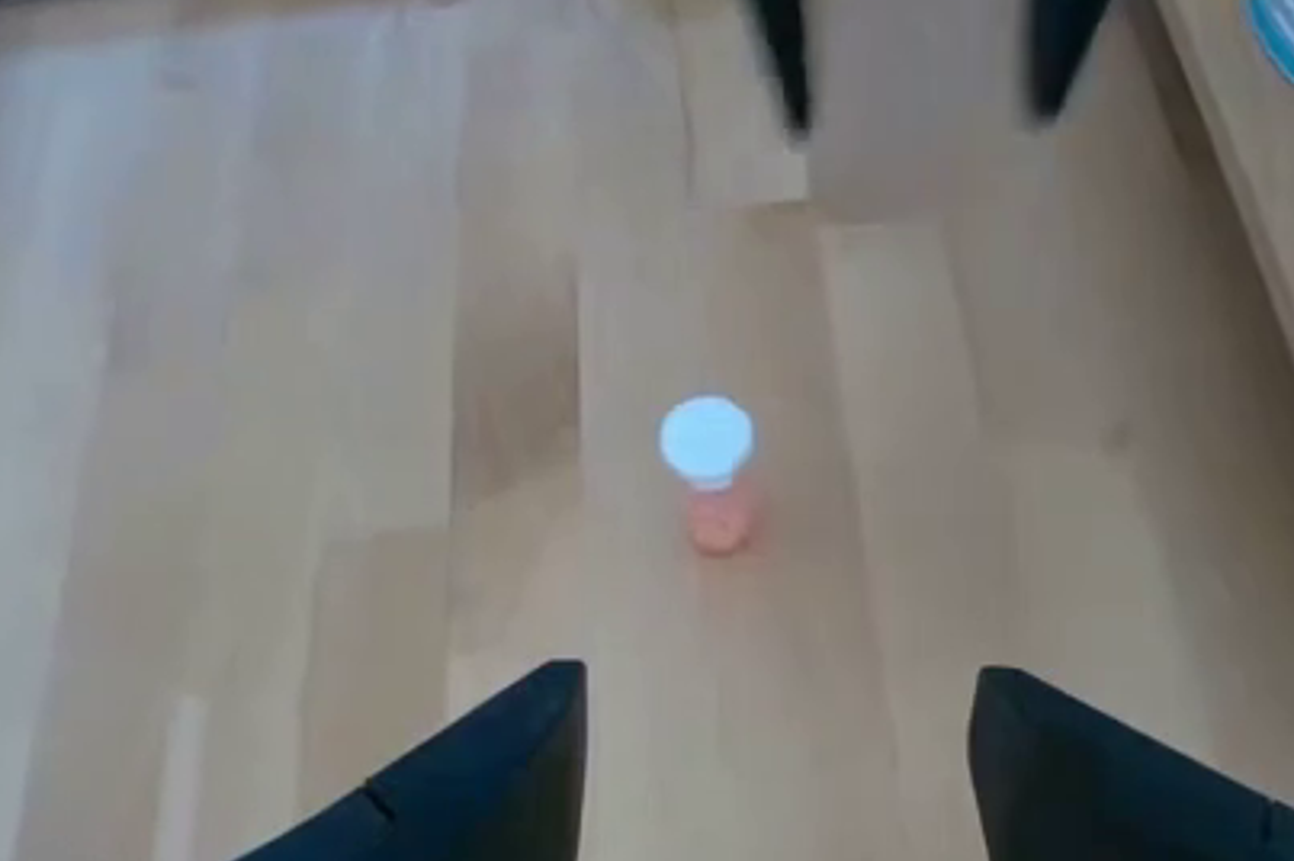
Prompt: teleop here, will the white cap at x=704, y=428 fit between the pads at 0.05 metres open? Return a boolean.
Response: true

Prompt: Along the viewing direction, how far away is the white cap at x=704, y=428? Tell me briefly.
Response: Close to 0.296 metres.

